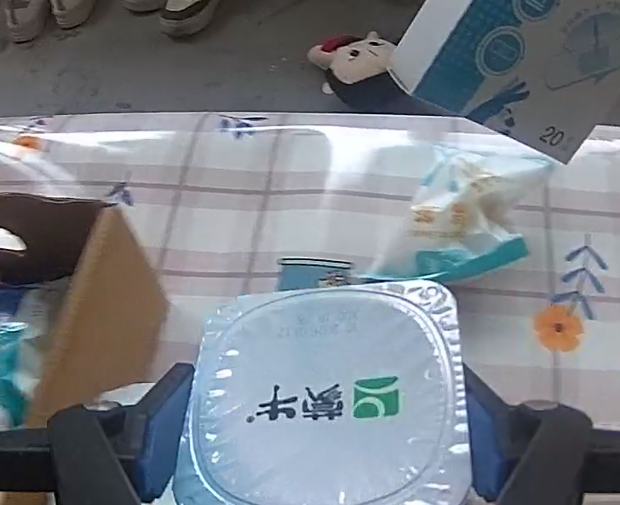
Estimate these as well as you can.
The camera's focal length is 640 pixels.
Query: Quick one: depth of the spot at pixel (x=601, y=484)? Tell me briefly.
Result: Approximately 8.7 centimetres.
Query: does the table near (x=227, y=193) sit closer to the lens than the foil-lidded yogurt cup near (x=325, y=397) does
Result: no
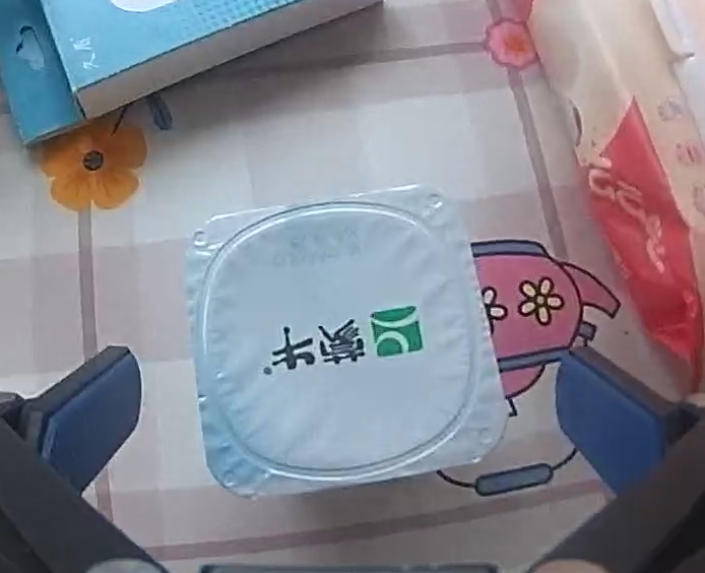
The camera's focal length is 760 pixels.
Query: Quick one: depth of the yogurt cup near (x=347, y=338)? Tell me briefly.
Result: Approximately 15.8 centimetres.
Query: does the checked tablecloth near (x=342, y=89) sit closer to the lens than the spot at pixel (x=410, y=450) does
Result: no
